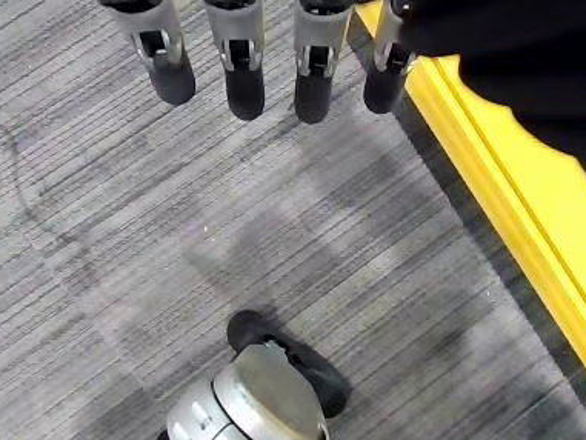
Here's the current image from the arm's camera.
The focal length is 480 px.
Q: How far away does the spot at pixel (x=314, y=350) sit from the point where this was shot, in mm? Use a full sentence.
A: In camera coordinates, the spot at pixel (x=314, y=350) has a depth of 621 millimeters.
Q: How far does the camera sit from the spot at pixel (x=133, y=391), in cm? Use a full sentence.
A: In camera coordinates, the spot at pixel (x=133, y=391) has a depth of 60.4 centimeters.
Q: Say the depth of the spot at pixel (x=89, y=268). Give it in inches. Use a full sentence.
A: The depth of the spot at pixel (x=89, y=268) is 23.5 inches.
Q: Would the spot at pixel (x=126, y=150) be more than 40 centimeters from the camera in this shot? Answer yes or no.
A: Yes.
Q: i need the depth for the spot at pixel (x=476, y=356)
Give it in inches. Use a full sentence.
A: The z-distance from the camera to the spot at pixel (x=476, y=356) is 25.0 inches.
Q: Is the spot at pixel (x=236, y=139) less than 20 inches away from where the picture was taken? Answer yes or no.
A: No.
